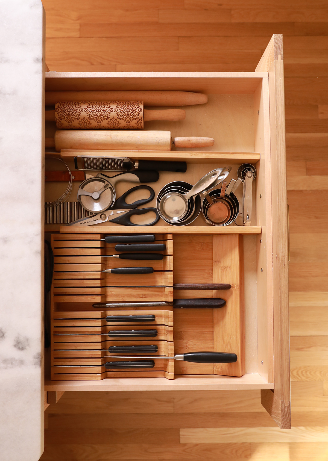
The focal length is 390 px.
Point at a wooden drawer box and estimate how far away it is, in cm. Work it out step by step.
Position in the image: (203, 242)
Endpoints: (205, 73), (205, 389)
Apparent size = 389 - 73 = 316 px
True size ≈ 70.8 cm
Depth = focal length × true size / apparent size = 390 × 70.8 / 316 = 87.4 cm
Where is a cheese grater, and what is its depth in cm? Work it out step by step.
Position in the image: (126, 164)
Endpoints: (75, 162), (186, 167)
Apparent size = √((186 - 75)² + (167 - 162)²) = 111 px
True size ≈ 25.8 cm
Depth = focal length × true size / apparent size = 390 × 25.8 / 111 = 90.6 cm
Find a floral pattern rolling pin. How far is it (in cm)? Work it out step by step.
Position in the image: (108, 115)
Endpoints: (45, 115), (184, 115)
Apparent size = 184 - 45 = 139 px
True size ≈ 31.2 cm
Depth = focal length × true size / apparent size = 390 × 31.2 / 139 = 87.5 cm
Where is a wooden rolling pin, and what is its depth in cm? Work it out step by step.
Position in the image: (122, 140)
Endpoints: (45, 140), (212, 140)
Apparent size = 212 - 45 = 167 px
True size ≈ 37.6 cm
Depth = focal length × true size / apparent size = 390 × 37.6 / 167 = 87.8 cm
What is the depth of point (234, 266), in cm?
86.6
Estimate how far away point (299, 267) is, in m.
1.104
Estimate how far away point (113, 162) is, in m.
0.873
